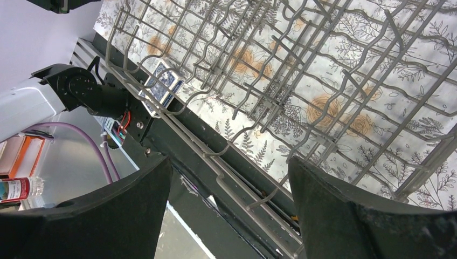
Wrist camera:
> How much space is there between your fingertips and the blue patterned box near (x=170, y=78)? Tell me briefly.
About 30.2 centimetres from the blue patterned box near (x=170, y=78).
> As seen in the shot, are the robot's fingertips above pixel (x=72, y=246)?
Yes.
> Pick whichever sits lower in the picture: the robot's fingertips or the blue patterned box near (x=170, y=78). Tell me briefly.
The robot's fingertips are lower in the picture.
